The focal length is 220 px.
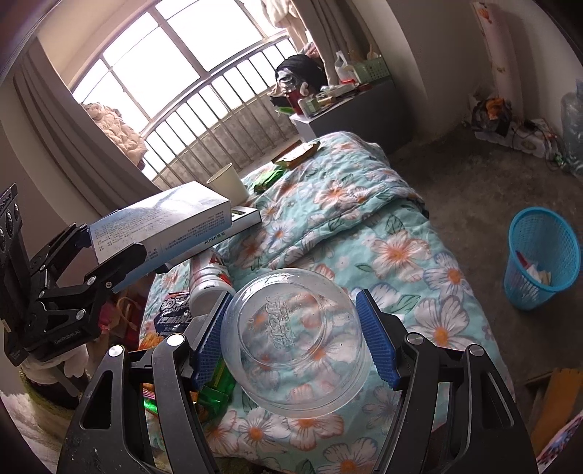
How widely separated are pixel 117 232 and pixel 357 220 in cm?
26.4

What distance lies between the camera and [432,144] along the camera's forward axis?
1.023 m

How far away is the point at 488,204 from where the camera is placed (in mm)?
645

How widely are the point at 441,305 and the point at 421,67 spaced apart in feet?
4.068

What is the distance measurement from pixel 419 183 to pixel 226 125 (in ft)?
6.334

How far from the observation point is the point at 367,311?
9.6cm

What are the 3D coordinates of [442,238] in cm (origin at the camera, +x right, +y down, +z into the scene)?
(52.8, -0.6, 69.8)

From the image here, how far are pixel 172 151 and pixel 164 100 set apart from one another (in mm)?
611

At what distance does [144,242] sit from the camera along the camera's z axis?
136 millimetres

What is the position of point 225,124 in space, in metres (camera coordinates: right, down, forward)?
(-0.746, -1.187, 1.995)

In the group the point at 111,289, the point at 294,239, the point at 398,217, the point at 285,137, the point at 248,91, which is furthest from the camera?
the point at 285,137

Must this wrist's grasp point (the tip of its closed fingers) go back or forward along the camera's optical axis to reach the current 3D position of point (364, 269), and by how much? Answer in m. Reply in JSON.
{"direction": "forward", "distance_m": 0.107}

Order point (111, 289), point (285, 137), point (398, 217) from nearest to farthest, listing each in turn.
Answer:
point (111, 289), point (398, 217), point (285, 137)

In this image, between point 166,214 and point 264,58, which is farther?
point 264,58

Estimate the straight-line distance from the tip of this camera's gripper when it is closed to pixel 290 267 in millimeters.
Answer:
166

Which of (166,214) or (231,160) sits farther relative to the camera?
(231,160)

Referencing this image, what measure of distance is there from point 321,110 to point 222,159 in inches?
61.52

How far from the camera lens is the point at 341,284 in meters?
0.242

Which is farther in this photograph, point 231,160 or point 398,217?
point 231,160

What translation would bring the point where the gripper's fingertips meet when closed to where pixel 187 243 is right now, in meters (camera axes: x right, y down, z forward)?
(-0.093, -0.034, 0.040)

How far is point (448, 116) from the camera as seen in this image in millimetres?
964

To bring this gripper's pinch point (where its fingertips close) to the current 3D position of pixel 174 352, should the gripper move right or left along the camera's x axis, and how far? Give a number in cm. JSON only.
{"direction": "left", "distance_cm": 4.5}

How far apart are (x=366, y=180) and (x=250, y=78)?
215.5cm

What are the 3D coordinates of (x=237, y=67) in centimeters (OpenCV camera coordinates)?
(-59.1, -167.9, 164.3)

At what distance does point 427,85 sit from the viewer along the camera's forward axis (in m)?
0.837

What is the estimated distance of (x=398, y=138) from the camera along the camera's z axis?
3.657 ft

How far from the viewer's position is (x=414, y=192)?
0.288 m
